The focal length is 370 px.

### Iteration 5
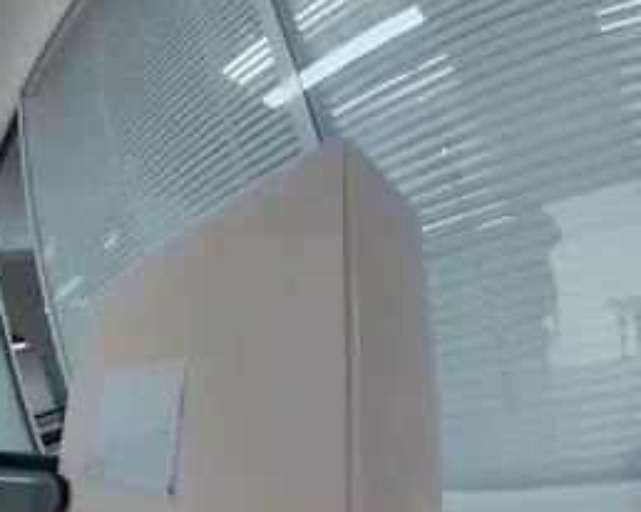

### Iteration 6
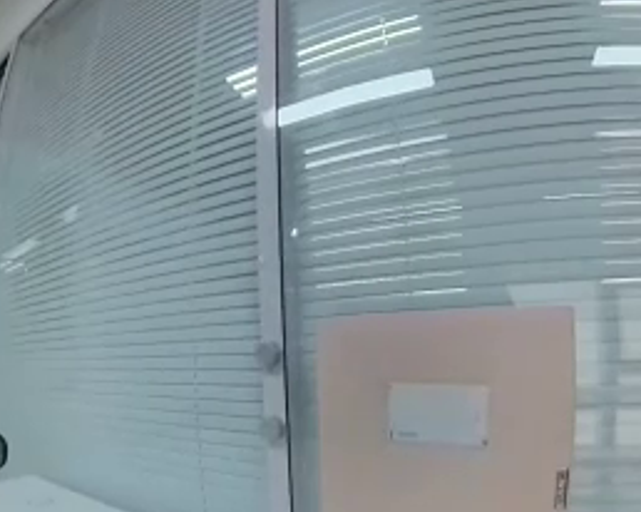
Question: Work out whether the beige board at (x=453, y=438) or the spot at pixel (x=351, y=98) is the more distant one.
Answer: the spot at pixel (x=351, y=98)

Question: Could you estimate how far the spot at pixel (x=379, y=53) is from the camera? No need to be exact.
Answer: 20 inches

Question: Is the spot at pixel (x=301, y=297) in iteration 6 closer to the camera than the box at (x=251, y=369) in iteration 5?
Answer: no

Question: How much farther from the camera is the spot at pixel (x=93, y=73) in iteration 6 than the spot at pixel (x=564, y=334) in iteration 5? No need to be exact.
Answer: 17 inches

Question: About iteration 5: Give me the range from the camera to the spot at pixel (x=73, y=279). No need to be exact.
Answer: 40 inches

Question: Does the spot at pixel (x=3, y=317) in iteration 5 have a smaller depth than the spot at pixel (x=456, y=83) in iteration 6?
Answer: no

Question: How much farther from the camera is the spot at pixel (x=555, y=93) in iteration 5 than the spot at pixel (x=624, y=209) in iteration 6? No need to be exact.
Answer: 3 inches

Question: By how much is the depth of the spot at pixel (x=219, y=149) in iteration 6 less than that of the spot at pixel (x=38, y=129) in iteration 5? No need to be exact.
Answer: 22 inches

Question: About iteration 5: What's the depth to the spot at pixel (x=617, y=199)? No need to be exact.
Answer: 15 inches

